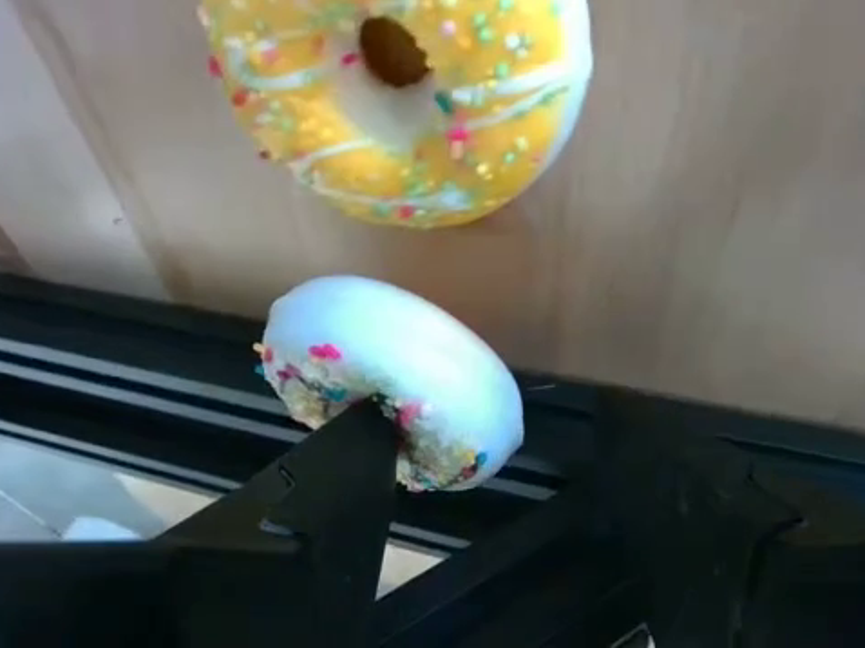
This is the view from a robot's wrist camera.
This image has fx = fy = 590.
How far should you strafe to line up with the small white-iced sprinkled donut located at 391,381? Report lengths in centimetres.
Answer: Something like 2.0 cm left.
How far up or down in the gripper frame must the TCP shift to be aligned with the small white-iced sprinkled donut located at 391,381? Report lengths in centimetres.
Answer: Move 1.2 cm up.
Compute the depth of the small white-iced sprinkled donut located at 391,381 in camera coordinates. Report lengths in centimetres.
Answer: Somewhere near 9.8 cm.
